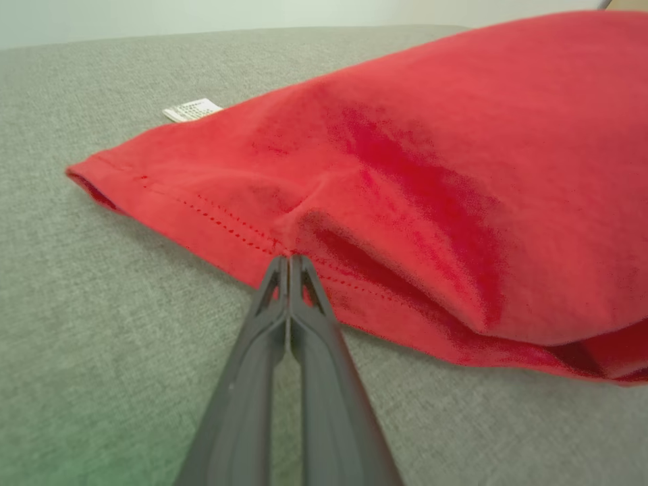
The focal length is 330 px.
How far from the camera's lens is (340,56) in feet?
0.908

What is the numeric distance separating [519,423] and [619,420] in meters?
0.044

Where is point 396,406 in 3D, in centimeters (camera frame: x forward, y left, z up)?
(10.1, -2.1, -4.8)

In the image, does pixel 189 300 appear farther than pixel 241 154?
No

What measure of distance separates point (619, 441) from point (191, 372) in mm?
146

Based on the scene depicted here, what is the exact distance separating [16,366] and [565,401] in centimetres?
16.8

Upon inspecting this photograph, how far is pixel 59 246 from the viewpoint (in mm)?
94

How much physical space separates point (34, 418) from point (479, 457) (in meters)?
0.122

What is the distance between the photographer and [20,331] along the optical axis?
0.077 m

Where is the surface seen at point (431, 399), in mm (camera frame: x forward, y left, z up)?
(108, -33, -49)

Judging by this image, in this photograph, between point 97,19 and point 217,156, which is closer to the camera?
point 217,156

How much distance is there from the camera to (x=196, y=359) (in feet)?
0.293

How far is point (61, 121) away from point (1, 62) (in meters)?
0.089

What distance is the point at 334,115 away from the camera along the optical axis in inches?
4.58

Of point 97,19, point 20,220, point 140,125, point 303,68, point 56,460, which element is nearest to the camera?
point 56,460

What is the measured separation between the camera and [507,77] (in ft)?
0.353

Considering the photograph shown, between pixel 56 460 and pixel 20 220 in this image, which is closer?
pixel 56 460

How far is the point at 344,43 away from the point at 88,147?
26.8 centimetres

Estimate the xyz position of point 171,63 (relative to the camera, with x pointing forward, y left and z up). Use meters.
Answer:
(0.199, 0.099, 0.118)

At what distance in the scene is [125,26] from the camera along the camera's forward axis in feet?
1.055

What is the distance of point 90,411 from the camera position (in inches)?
2.90

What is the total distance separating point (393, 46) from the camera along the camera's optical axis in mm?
342

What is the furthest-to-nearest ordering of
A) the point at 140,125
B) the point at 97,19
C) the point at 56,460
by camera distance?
1. the point at 97,19
2. the point at 140,125
3. the point at 56,460
